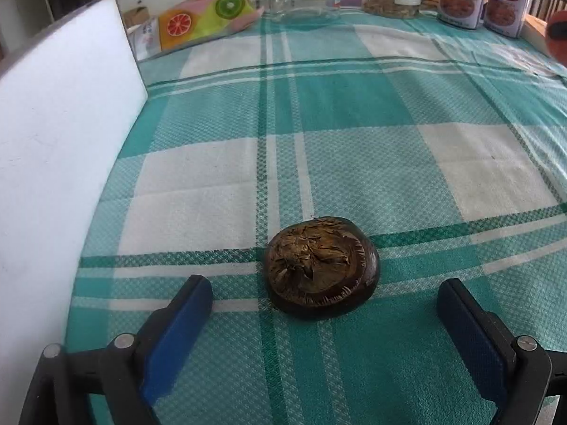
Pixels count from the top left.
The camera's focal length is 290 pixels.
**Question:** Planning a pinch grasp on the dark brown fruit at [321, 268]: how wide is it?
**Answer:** about 4.1 centimetres

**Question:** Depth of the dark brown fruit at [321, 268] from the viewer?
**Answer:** about 9.3 centimetres

